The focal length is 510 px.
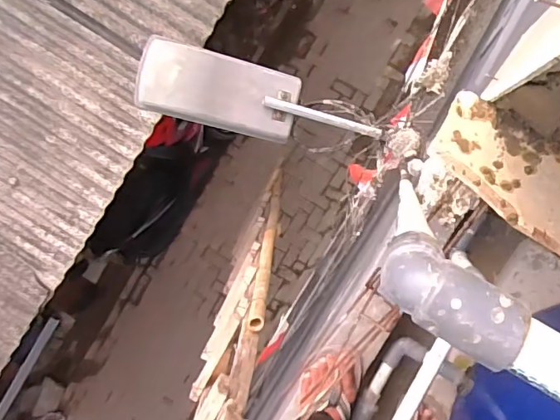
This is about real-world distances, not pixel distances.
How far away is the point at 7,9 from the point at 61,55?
0.789 ft

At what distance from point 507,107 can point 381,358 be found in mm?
554

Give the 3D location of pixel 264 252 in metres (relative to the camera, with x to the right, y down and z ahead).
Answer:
(-0.056, 0.175, 2.214)

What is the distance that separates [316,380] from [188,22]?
4.432 feet

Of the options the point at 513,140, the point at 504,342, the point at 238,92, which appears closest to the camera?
the point at 504,342

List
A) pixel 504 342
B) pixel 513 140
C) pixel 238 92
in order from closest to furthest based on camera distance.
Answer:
pixel 504 342 < pixel 513 140 < pixel 238 92

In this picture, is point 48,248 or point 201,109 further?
point 48,248

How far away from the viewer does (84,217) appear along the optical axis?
2.024 meters

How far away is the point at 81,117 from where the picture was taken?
1.941 metres

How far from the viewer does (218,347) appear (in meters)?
1.941

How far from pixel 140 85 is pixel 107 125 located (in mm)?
1040

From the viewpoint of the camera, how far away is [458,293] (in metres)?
0.220

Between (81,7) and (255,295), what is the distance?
3.958ft

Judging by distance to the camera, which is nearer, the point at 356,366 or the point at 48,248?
the point at 356,366

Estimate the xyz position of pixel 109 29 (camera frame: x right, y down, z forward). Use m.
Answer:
(-0.615, -0.664, 1.876)

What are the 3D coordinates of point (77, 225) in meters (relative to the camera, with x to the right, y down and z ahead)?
(-0.755, 0.048, 2.036)

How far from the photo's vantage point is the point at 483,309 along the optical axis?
218 mm

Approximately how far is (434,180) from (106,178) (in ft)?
4.479

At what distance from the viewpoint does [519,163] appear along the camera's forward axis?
73.8 centimetres

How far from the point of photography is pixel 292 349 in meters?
1.508

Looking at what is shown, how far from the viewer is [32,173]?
2.033 meters

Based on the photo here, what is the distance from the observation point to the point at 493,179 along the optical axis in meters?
0.726

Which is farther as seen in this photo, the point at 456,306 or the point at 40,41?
the point at 40,41
